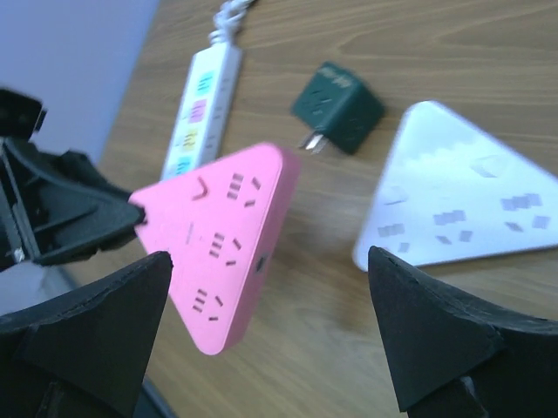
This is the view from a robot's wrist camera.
More than 10 cm wide: is that true of the plug at (336, 104)? Answer yes or no. no
Which sits further from the lens, the adapter at (215, 217) or the long white power strip at (214, 71)? Answer in a sentence. Of the long white power strip at (214, 71) and the adapter at (215, 217), the more distant from the viewpoint is the long white power strip.
If I drew a straight line from the adapter at (215, 217) to the long white power strip at (214, 71), how long would it be? Answer in a sentence. Taking depth into account, the adapter at (215, 217) and the long white power strip at (214, 71) are 31.5 cm apart.
